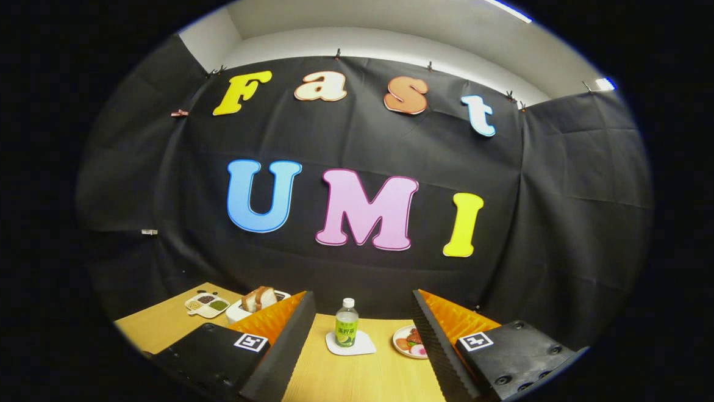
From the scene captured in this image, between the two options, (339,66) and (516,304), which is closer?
(516,304)

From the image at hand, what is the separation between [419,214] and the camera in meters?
0.730

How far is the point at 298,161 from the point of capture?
2.399 ft

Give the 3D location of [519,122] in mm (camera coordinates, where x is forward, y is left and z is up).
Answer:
(748, -890, 530)

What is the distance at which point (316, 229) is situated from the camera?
0.719m

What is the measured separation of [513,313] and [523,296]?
10.6cm

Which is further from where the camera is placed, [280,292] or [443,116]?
[443,116]

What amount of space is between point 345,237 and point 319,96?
69.3cm

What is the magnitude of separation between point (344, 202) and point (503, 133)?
2.885ft

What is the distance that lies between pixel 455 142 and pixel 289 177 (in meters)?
0.700

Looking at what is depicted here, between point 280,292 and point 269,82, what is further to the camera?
point 269,82

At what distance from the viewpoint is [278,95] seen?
74.8 cm

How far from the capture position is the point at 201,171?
0.716 meters

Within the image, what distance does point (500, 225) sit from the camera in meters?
0.735

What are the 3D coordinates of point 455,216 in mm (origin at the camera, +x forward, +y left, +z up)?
(733, -396, -69)

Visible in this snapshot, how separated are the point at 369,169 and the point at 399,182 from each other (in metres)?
0.124

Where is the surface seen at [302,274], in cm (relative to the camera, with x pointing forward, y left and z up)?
(70.9, 21.5, -32.2)

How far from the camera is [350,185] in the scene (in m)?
0.729

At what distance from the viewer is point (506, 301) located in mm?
627

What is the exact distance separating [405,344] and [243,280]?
700 mm

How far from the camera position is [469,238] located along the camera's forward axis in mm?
730
